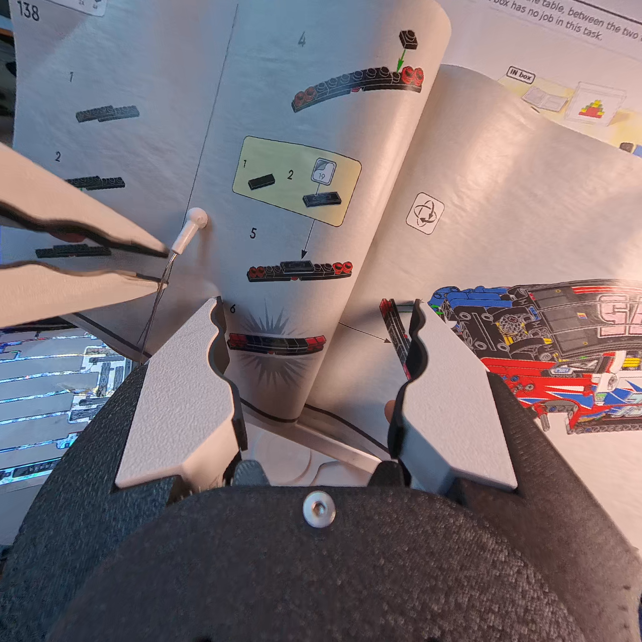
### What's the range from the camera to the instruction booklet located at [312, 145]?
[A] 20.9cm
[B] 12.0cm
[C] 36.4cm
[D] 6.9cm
[B] 12.0cm

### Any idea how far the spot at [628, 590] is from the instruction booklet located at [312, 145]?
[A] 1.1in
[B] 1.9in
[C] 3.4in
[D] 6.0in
[D] 6.0in

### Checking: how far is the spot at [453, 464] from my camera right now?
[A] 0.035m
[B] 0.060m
[B] 0.060m

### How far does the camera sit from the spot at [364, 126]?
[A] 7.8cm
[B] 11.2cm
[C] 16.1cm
[B] 11.2cm

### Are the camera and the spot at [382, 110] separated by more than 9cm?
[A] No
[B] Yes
[B] Yes

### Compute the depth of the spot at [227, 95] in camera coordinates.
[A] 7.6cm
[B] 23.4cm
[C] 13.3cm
[C] 13.3cm

